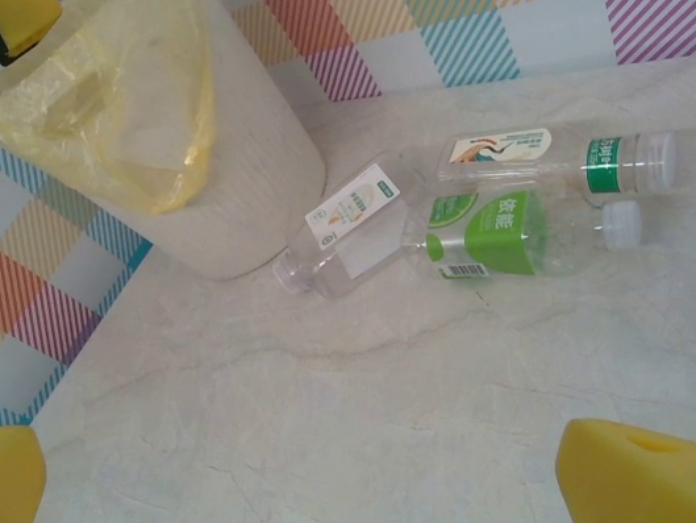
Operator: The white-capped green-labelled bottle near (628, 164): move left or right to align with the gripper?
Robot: left
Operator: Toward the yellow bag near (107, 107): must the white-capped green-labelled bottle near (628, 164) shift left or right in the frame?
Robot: left
